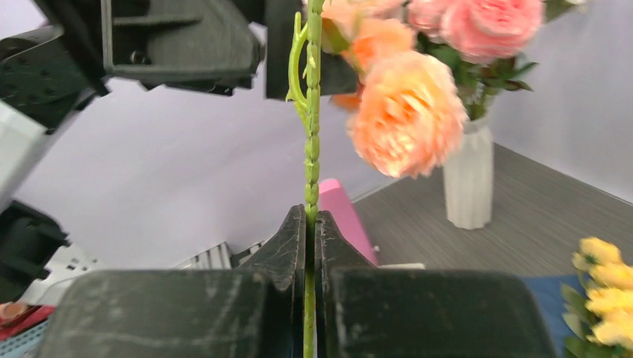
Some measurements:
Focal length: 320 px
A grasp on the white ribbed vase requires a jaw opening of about 8 cm.
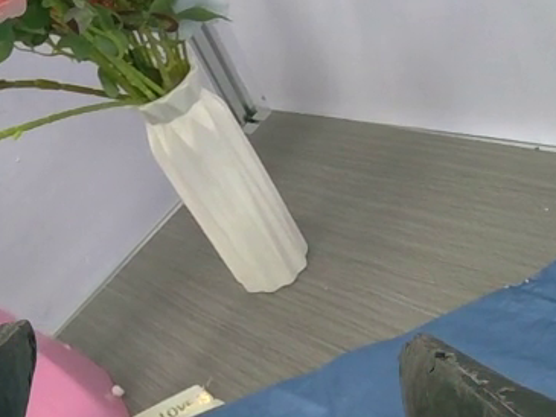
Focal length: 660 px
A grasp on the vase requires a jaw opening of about 8 cm.
